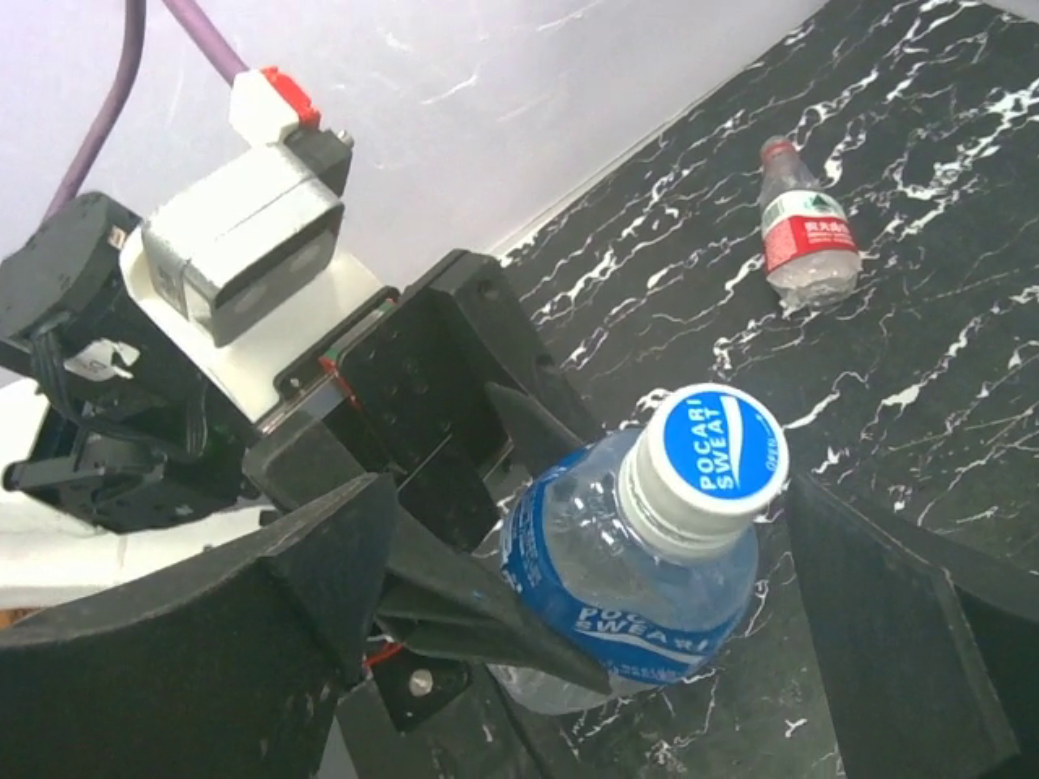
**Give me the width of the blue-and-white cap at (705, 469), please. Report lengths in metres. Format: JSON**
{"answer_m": 0.028}

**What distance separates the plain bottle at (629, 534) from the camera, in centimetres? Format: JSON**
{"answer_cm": 16.0}

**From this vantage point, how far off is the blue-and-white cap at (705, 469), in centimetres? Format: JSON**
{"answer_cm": 13.8}

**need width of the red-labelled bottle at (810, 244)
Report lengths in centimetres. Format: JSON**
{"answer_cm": 6.6}

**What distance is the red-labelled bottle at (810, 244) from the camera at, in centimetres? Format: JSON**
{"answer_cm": 55.2}

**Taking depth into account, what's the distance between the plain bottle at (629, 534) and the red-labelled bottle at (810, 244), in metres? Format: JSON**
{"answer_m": 0.449}

